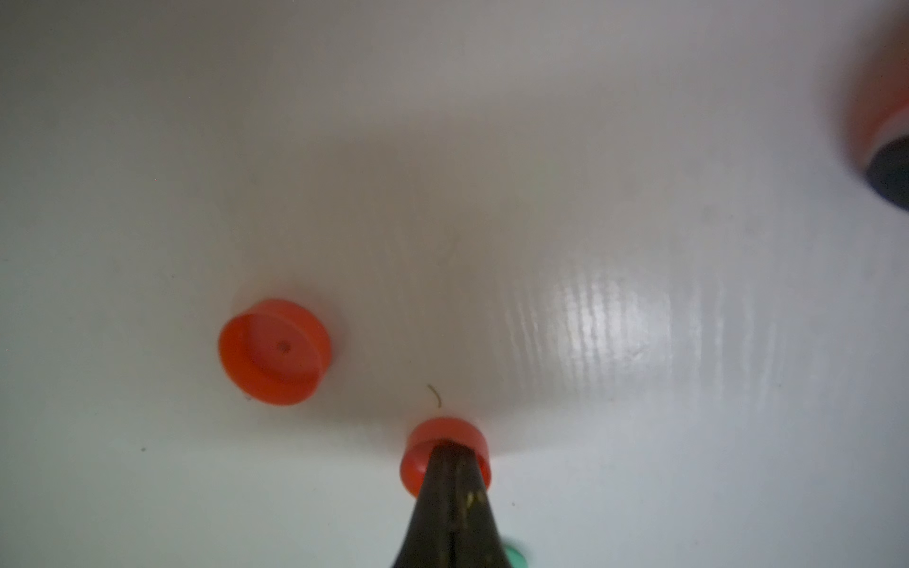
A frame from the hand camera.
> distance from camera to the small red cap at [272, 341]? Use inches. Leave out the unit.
3.3
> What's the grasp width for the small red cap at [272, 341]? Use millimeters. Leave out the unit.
27
